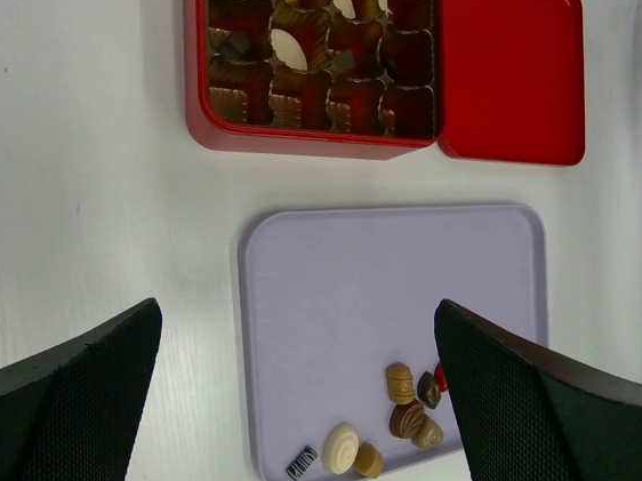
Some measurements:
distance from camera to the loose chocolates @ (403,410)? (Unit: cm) 37.3 cm, roughly.
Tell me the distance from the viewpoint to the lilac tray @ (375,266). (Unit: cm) The camera is 37.8 cm from the lilac tray @ (375,266).
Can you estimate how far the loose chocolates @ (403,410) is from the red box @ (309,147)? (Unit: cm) About 22.9 cm, straight-line.
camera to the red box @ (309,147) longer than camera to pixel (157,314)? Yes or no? yes
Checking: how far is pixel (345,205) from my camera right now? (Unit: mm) Around 368 mm.
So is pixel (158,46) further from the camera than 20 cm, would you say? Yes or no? yes
